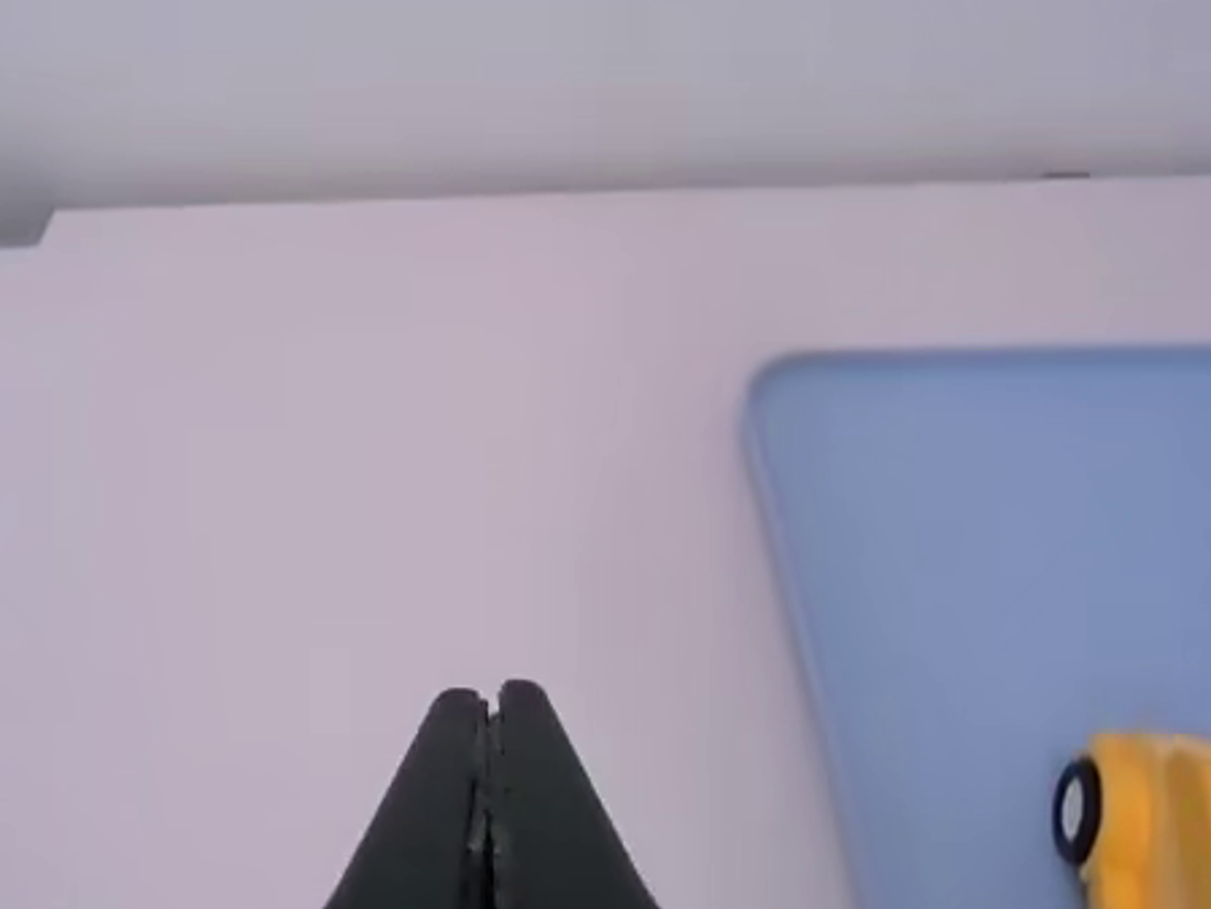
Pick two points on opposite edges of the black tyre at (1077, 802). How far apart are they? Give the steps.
Real span ≈ 2.9 cm
Opposite edges: (1077, 759), (1077, 867)
Span in the image = 867 − 759 = 108 px
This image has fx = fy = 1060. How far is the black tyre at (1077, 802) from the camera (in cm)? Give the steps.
Distance from the camera = focal length × real span / span in the image = 1060 × 2.9 / 108 = 28.5 cm
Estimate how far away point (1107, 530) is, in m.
0.39
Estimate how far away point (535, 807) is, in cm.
6.9
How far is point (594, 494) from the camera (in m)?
0.41
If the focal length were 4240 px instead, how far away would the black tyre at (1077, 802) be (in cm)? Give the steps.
Distance from the camera = focal length × real span / span in the image = 4240 × 2.9 / 108 = 113.9 cm
